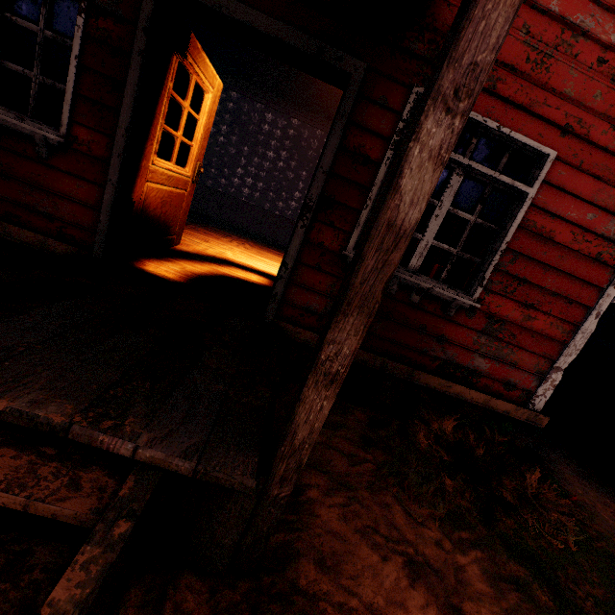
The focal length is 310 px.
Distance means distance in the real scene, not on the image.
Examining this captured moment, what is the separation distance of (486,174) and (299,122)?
852cm

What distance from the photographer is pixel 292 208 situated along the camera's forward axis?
409 inches

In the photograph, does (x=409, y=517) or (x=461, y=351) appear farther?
(x=461, y=351)

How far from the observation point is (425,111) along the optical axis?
3.30ft

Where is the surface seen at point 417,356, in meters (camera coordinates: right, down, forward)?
(1.18, 0.52, 3.29)

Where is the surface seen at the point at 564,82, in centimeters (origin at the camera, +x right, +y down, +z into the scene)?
(216, -190, 259)

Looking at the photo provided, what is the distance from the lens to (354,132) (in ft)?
8.78

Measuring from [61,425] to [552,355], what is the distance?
4155 millimetres

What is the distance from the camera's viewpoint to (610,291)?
3.10 meters

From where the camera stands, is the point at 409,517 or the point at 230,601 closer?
the point at 230,601

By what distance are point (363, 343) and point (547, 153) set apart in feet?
7.79

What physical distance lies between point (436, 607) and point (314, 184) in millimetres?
2986

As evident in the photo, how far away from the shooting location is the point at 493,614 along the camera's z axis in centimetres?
182

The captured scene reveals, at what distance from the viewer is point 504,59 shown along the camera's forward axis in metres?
2.54

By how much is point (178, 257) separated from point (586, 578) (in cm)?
489

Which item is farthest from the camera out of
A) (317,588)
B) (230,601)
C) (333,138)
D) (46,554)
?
(333,138)

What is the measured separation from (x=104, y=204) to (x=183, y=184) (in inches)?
52.1

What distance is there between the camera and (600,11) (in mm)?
2473

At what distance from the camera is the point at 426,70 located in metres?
2.56

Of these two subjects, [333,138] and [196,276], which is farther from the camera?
[196,276]

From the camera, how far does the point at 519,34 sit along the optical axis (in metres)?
2.51

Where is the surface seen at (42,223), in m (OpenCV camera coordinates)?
(-2.44, -0.77, 2.83)

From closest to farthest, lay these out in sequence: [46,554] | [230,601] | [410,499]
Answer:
[46,554]
[230,601]
[410,499]
